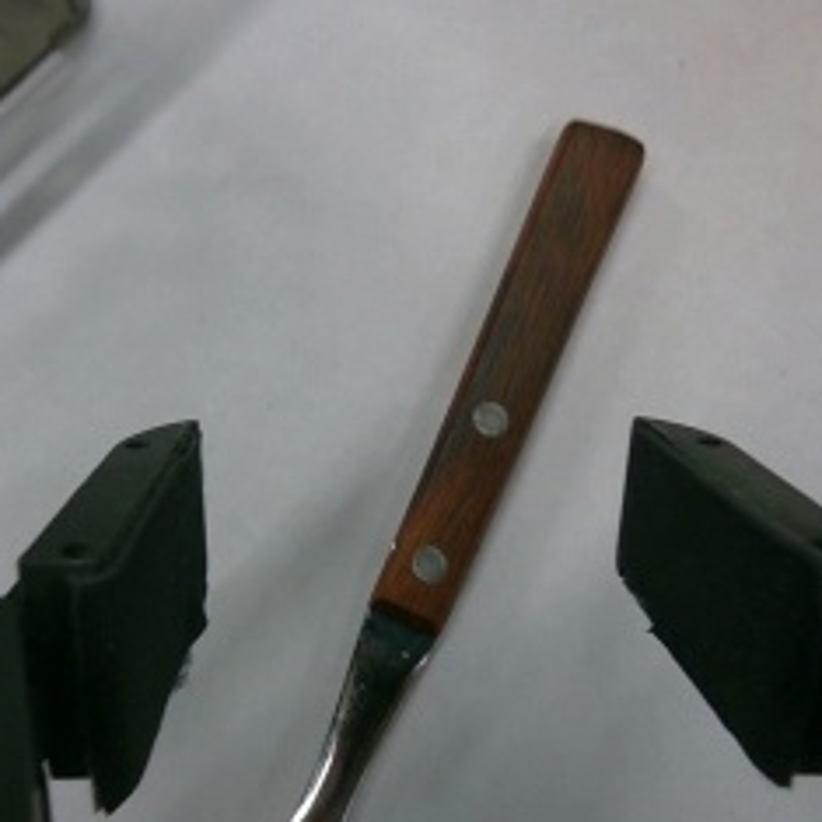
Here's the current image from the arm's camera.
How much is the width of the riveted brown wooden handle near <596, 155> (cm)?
1.4
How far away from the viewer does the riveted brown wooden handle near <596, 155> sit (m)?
0.139
